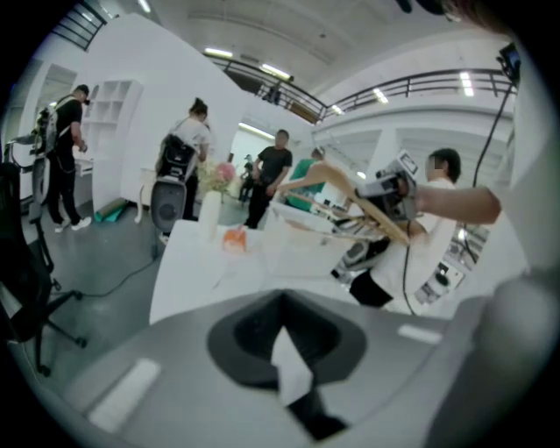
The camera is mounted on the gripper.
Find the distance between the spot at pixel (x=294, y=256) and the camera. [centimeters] Approximately 45.2 centimeters
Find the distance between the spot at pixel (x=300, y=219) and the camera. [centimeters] Approximately 68.0 centimeters
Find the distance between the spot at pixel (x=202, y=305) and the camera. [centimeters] Approximately 26.8 centimeters
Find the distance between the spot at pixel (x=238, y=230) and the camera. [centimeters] Approximately 58.1 centimeters
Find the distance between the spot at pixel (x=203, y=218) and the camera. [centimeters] Approximately 46.6 centimeters
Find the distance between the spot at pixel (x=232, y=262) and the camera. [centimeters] Approximately 45.4 centimeters
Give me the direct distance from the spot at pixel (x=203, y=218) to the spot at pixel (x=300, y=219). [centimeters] Approximately 45.1 centimeters
